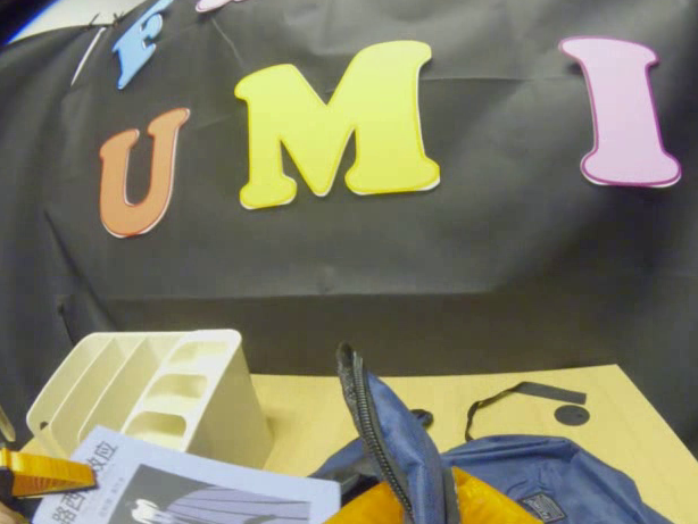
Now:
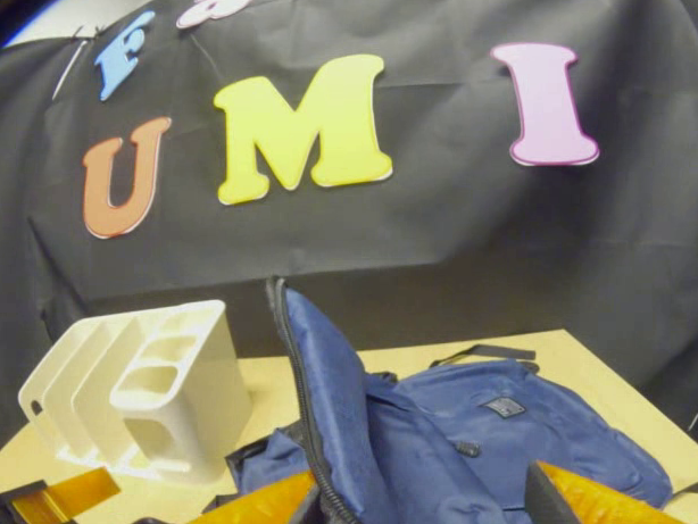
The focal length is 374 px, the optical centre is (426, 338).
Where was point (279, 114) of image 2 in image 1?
[308, 107]
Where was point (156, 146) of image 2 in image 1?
[174, 139]
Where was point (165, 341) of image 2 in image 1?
[177, 375]
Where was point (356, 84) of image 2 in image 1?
[398, 75]
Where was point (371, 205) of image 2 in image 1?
[413, 219]
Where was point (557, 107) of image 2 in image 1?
[636, 116]
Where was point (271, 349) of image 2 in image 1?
[292, 371]
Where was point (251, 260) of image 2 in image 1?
[277, 275]
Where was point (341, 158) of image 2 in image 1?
[380, 162]
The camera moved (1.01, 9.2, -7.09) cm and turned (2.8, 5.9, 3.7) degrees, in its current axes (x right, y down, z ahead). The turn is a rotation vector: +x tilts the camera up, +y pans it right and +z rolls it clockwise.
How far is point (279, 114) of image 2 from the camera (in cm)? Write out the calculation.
Same point in image 1: (308, 107)
Lens distortion: too large to triangulate
Depth by eye ≈ 55.2 cm
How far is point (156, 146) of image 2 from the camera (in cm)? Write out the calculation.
Same point in image 1: (174, 139)
Lens distortion: too large to triangulate
Depth by eye ≈ 55.7 cm
